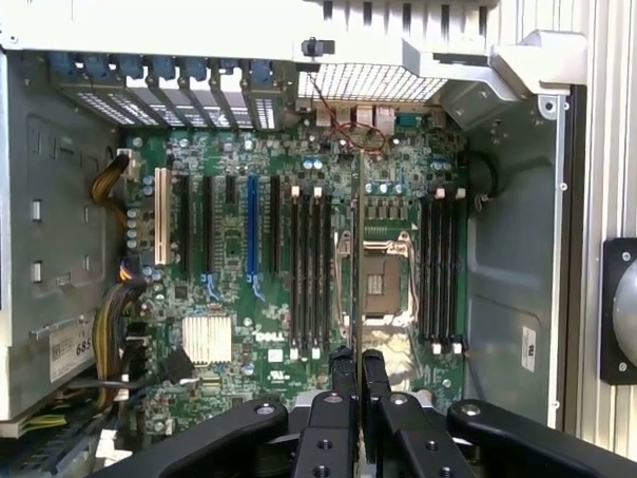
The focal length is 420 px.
- how far away is the spot at <480, 247> from the camera in this shot
Answer in a sentence.
- It's roughly 38.5 cm from the lens.
- I want to know how far the spot at <231, 161> is from the camera. Tell me briefly.
- 38.9 cm, roughly.
- Which is the more distant of the spot at <293, 351> and the spot at <400, 416>? Answer in a sentence.
- The spot at <293, 351> lies farther out.
